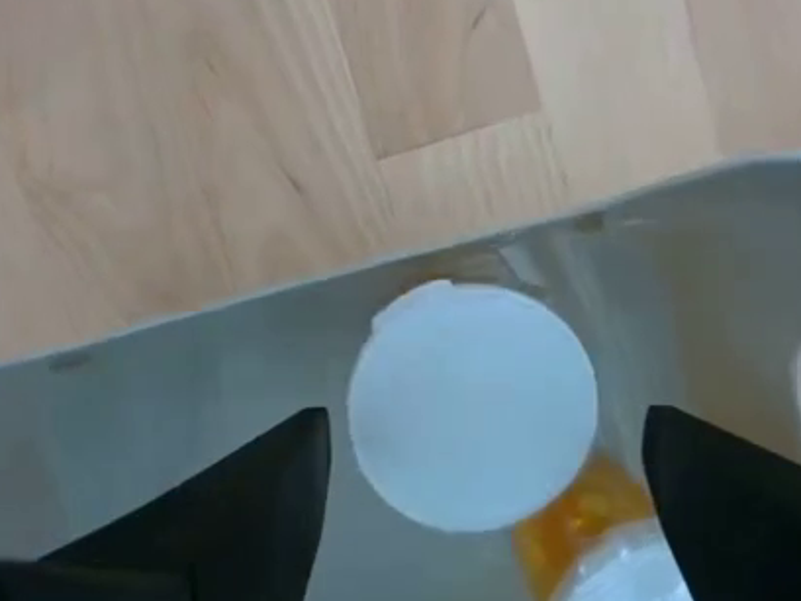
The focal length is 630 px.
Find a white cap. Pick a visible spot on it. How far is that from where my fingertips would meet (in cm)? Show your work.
Where the fingertips would meet: pixel (485, 430), depth ≈ 10.9 cm
White cap: pixel (471, 396), depth ≈ 11.1 cm
Forward = object depth − fingertip depth = 11.1 − 10.9 = 0.2 cm
Right of the fingertips ≈ -0.2 cm
Down from the fingertips ≈ -0.6 cm
Straight-line distance = √(forward² + right² + down²) = √(0.2² + (-0.2)² + (-0.6)²) = 0.7 cm
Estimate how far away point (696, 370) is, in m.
0.174
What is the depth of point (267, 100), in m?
0.167
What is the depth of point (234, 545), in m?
0.066
